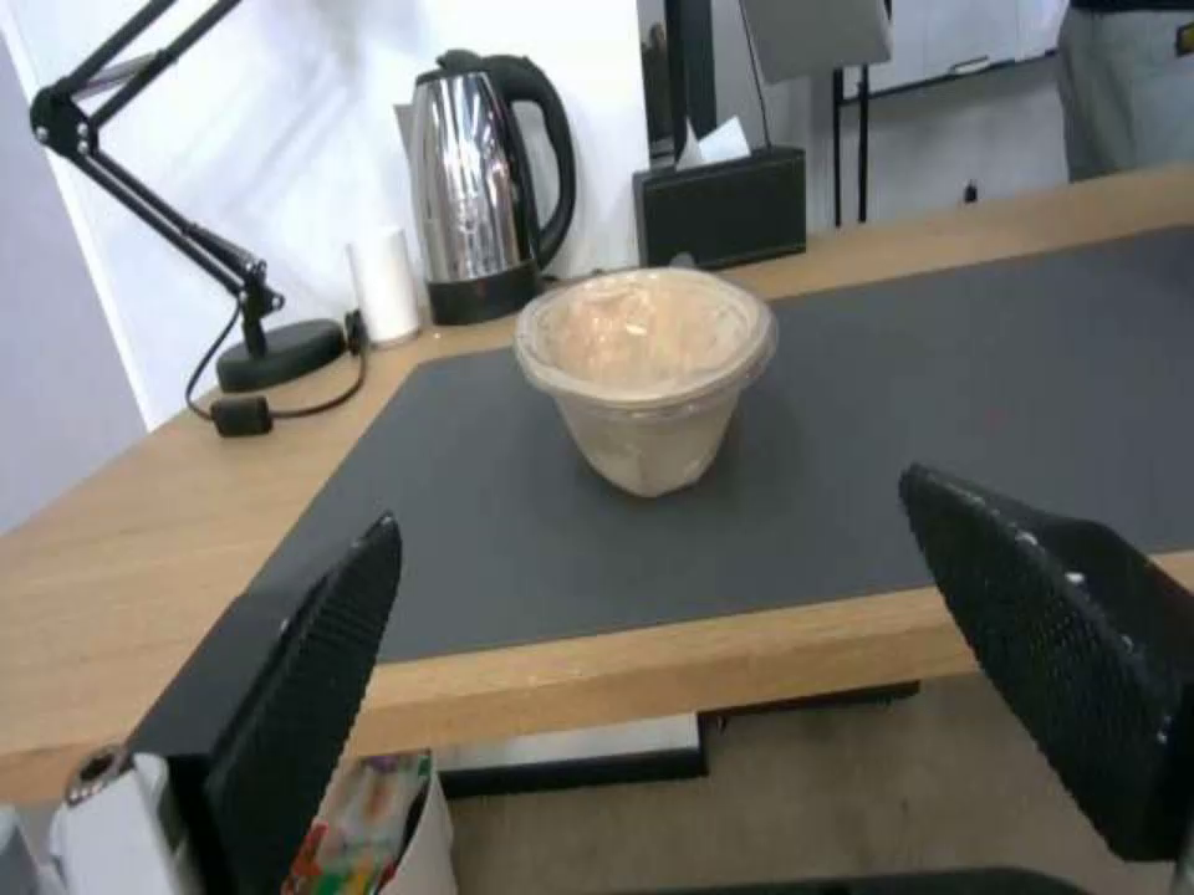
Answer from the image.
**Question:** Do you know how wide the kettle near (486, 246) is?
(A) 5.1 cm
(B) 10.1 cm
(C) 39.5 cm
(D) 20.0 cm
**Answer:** D

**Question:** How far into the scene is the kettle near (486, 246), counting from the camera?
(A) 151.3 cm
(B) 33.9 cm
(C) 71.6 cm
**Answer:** C

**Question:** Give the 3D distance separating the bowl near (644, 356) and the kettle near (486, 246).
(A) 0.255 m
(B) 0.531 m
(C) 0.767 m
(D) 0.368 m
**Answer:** D

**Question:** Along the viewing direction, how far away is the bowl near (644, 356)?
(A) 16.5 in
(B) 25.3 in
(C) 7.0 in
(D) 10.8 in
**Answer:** A

